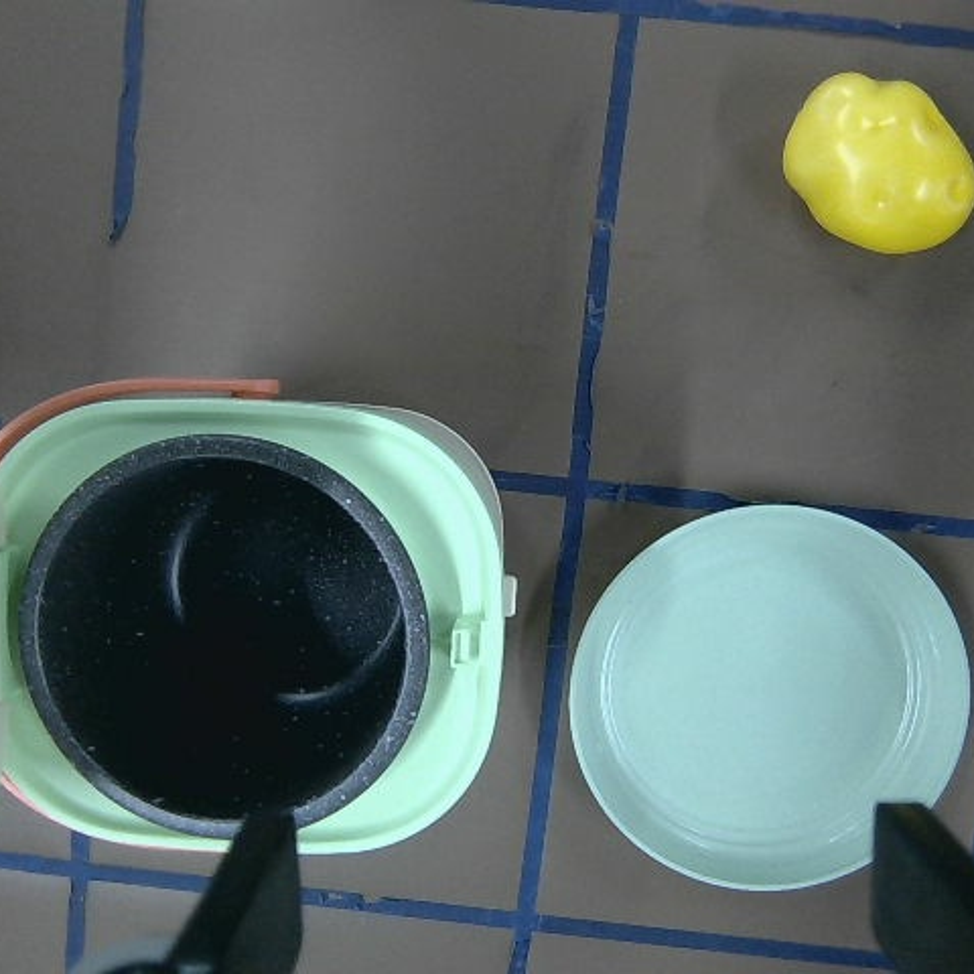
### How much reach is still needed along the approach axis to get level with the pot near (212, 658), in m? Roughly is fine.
Something like 0.26 metres.

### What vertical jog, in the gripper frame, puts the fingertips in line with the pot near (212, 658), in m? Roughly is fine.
Move 0.04 metres down.

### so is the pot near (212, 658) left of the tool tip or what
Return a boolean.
true

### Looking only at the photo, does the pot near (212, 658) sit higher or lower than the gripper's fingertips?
The pot near (212, 658) is higher in the photo.

